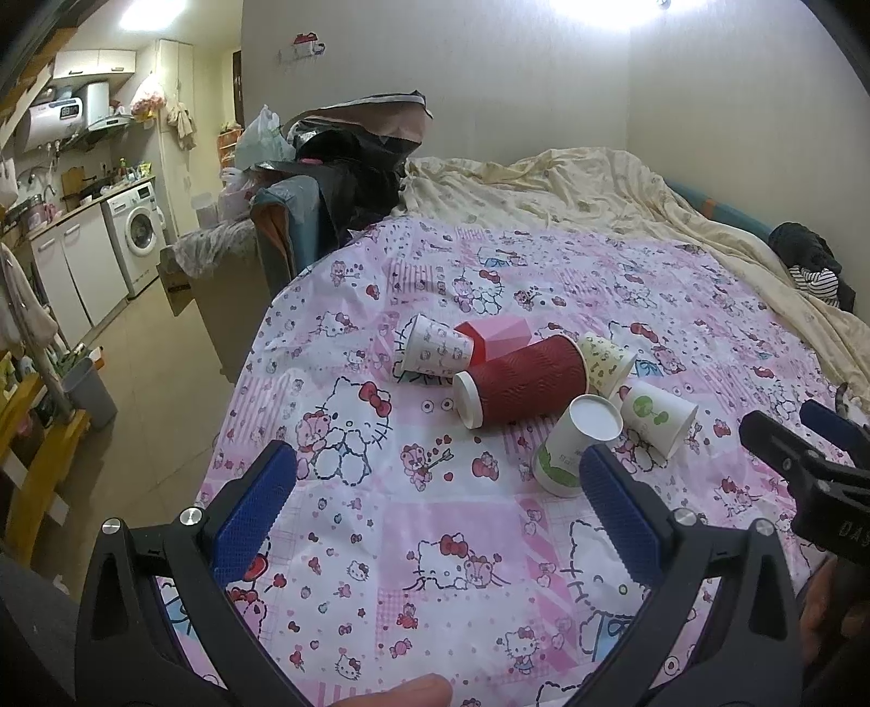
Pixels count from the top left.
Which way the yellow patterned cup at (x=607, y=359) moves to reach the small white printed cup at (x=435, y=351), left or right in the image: left.
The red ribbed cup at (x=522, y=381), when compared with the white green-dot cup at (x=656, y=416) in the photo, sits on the left.
